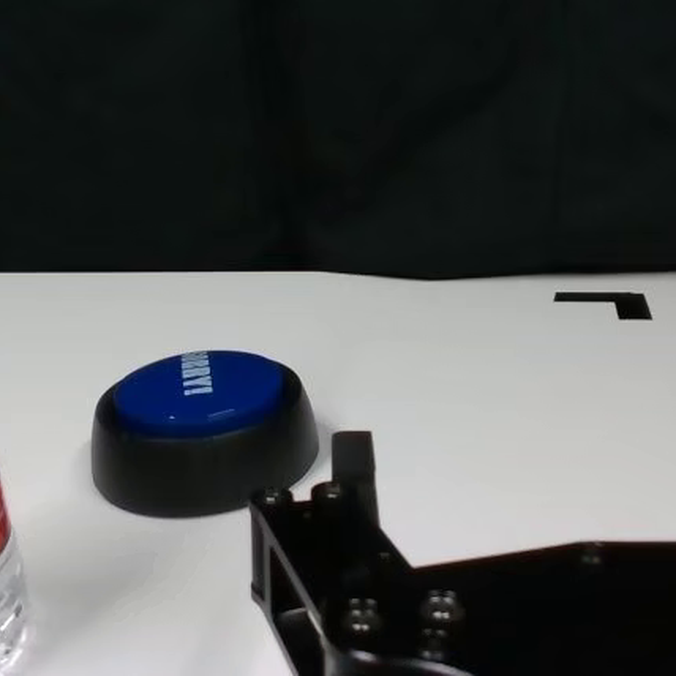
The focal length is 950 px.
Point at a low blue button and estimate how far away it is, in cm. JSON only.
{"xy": [190, 395], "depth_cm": 34.4}
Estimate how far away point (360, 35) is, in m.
0.531
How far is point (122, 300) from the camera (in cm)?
57.4
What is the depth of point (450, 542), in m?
0.311
